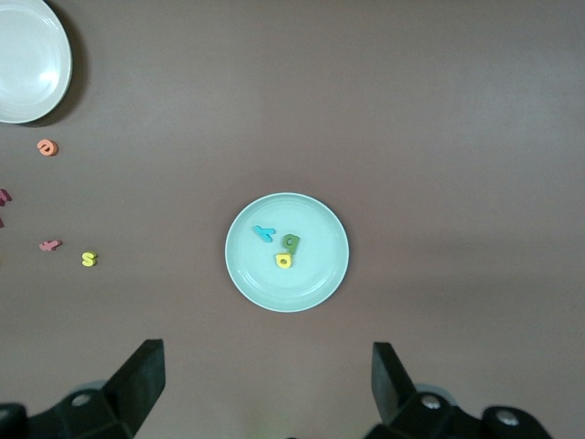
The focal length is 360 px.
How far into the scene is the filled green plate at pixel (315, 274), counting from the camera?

Approx. 59.1cm

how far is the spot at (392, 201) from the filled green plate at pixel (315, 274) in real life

Approx. 17.3cm

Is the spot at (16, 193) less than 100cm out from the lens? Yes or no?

Yes

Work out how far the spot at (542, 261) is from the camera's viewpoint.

Approx. 57.7cm

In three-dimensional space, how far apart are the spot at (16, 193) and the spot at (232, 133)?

Approx. 38.1cm

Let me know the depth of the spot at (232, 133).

Approx. 55.8cm

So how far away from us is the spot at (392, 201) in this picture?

Approx. 56.9cm

